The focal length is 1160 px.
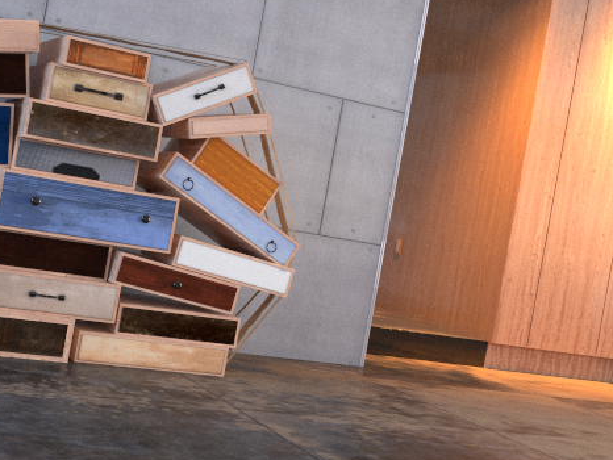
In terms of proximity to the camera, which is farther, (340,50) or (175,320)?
(340,50)

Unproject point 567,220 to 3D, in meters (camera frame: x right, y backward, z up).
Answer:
(1.61, -7.08, 0.06)

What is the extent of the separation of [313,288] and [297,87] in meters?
1.01

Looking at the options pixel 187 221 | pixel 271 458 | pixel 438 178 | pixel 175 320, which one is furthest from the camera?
pixel 438 178

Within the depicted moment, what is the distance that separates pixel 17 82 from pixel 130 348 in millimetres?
1133

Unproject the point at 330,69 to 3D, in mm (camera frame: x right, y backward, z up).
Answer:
(123, -5810, 804)

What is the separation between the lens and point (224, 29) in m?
5.57

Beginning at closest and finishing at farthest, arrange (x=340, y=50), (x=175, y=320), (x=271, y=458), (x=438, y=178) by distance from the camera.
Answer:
(x=271, y=458) < (x=175, y=320) < (x=340, y=50) < (x=438, y=178)

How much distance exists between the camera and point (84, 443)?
3267mm

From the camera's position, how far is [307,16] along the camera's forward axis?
5.73m

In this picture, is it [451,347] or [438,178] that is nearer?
[451,347]

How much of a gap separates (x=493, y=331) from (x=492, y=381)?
634mm

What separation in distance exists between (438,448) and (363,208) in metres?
2.08

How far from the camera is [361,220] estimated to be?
19.5 feet

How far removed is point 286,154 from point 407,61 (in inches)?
32.5

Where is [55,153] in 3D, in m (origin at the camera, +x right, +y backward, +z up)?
(-0.97, -4.60, 0.30)

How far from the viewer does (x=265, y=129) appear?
191 inches

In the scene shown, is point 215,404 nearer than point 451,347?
Yes

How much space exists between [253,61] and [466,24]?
257 cm

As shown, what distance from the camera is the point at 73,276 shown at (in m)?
4.68

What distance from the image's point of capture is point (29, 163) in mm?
4570

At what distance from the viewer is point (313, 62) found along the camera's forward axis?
5.77 m

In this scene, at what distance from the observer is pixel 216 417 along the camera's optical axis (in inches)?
156
